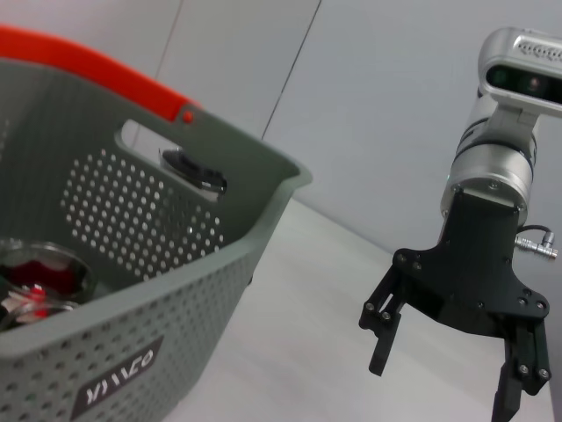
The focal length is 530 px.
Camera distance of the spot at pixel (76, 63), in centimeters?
Approx. 43.8 centimeters

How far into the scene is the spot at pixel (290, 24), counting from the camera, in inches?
Approx. 35.5 inches

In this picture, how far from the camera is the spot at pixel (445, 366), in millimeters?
Approx. 623 millimeters

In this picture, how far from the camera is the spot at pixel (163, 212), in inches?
Approx. 17.6 inches

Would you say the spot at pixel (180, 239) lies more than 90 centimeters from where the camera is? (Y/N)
N

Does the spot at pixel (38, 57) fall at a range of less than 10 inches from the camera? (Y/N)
N

